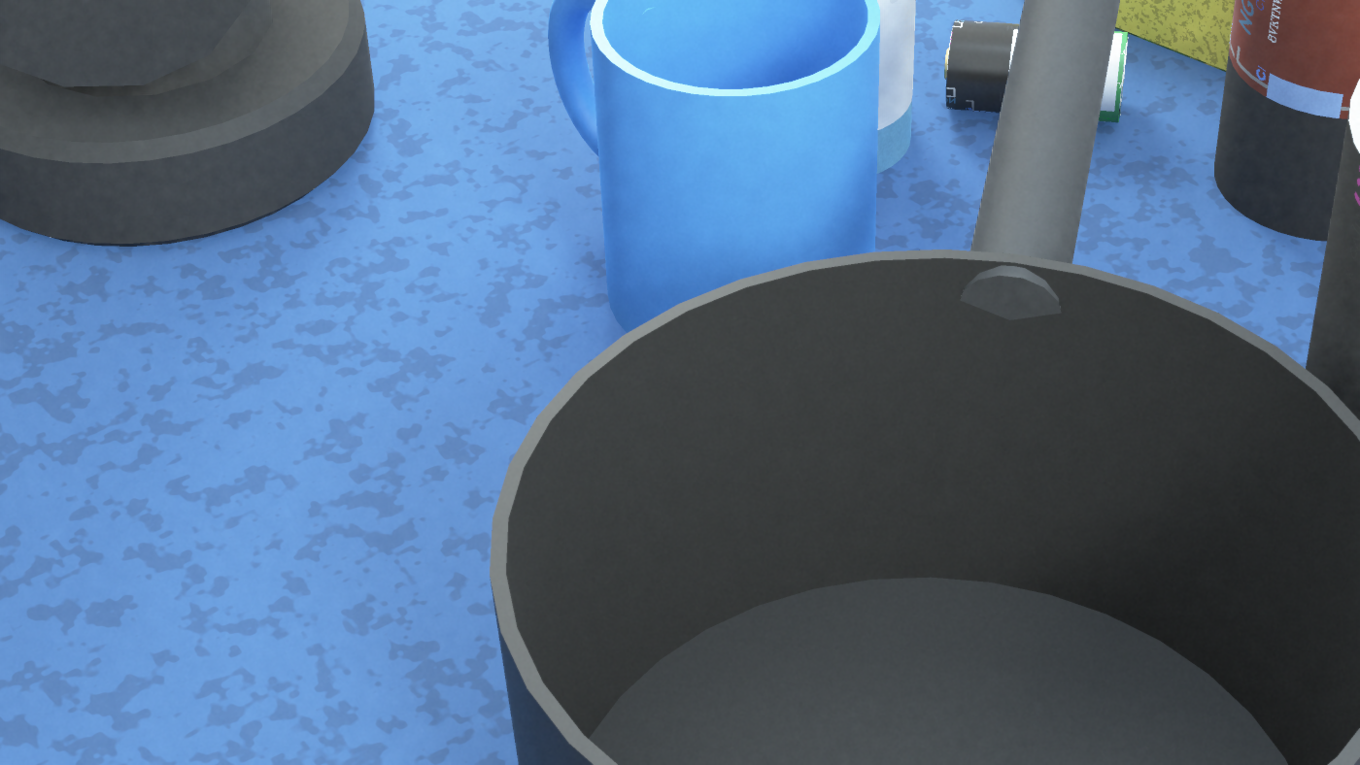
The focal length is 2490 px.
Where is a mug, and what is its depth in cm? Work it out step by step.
Location: (722, 150)
Edge pixels: (599, 166), (876, 166)
Apparent size = 876 - 599 = 277 px
Actual size ≈ 7.0 cm
Depth = focal length * actual size / apparent size = 2490 * 7.0 / 277 = 62.9 cm
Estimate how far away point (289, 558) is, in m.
0.59
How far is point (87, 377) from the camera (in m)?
0.65
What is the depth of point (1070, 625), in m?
0.56
